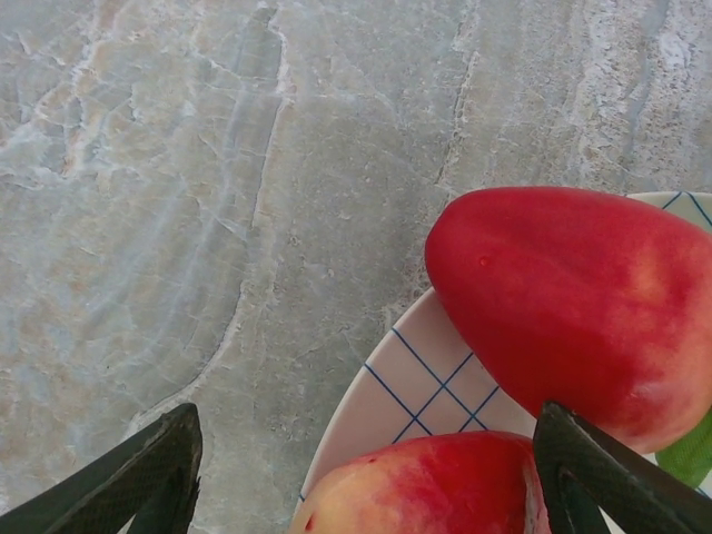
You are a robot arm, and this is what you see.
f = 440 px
- From the wrist camera view, is the red fruit seen at (468, 483) on the gripper's left side?
A. No
B. Yes
- A
